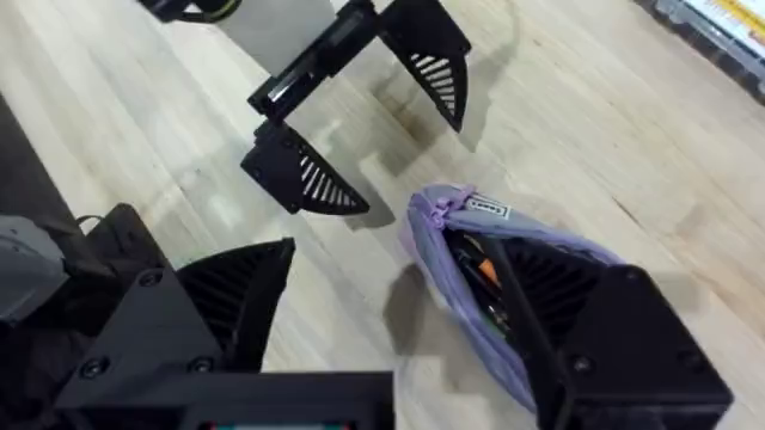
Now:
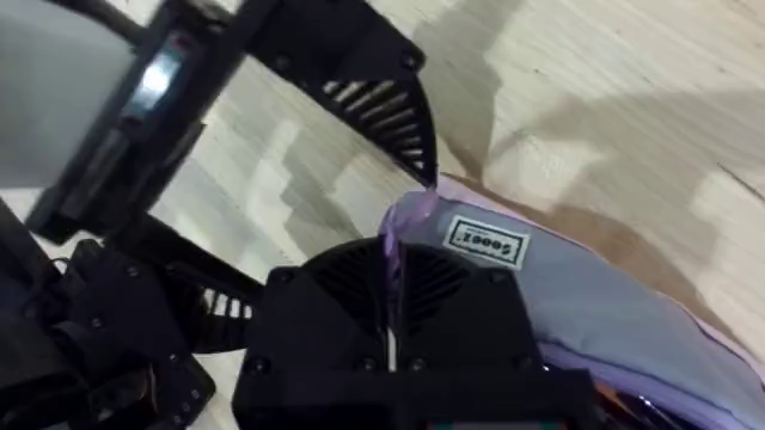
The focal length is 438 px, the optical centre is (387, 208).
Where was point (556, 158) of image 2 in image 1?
[519, 183]
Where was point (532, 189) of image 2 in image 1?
[503, 201]
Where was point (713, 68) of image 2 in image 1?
[610, 143]
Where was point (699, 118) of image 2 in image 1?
[602, 169]
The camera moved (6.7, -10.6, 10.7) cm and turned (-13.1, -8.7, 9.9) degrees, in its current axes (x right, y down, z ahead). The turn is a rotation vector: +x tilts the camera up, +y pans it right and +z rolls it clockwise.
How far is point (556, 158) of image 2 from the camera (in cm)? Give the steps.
Match in image 1: (519, 183)
Lens distortion: small
With the camera's turn undone = (519, 183) rotated by (13.1, 8.7, -9.9) degrees = (588, 43)
Disparity in y = 43 − 158 = -115 px
Pixels from centre = 43 − 208 = -165 px
Depth = (focal length × move down − pixels from centre × move ahead) ÷ disparity = (438 × (-10.6) − (-165) × 10.7) ÷ (-115) = (-4642.8 − (-1765.5)) ÷ (-115) = -2877.3 ÷ (-115) = 25.0 cm
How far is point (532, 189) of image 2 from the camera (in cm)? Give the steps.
Match in image 1: (503, 201)
Lens distortion: small
With the camera's turn undone = (503, 201) rotated by (13.1, 8.7, -9.9) degrees = (571, 67)
Disparity in y = 67 − 189 = -122 px
Pixels from centre = 67 − 208 = -141 px
Depth = (focal length × move down − pixels from centre × move ahead) ÷ disparity = (438 × (-10.6) − (-141) × 10.7) ÷ (-122) = (-4642.8 − (-1508.7)) ÷ (-122) = -3134.1 ÷ (-122) = 25.7 cm
